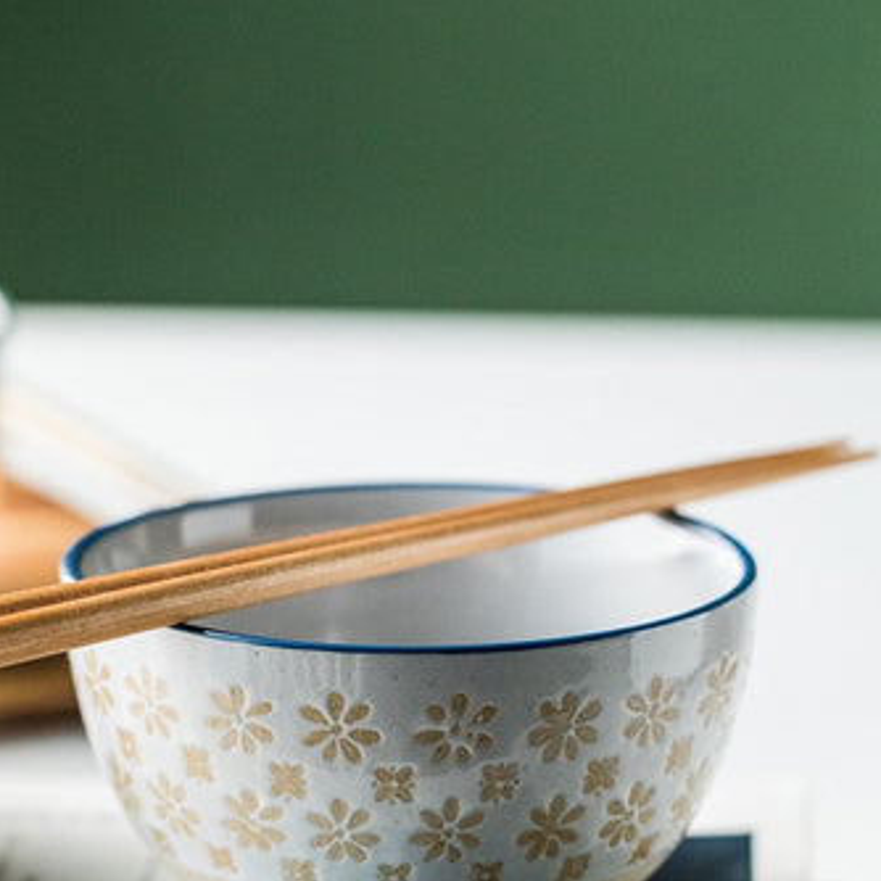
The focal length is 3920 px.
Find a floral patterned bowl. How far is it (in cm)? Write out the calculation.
Position in the image: (423, 729)
Edges: (101, 760), (734, 702)
Size in the image = √((734 - 101)² + (760 - 702)²) = 636 px
True size ≈ 11.4 cm
Distance = focal length · true size / size in the image = 3920 · 11.4 / 636 = 70.3 cm
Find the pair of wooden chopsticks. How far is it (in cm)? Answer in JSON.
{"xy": [309, 560], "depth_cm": 71.1}
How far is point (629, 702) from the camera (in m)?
0.699
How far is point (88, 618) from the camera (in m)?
0.678
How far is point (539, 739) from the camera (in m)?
0.694
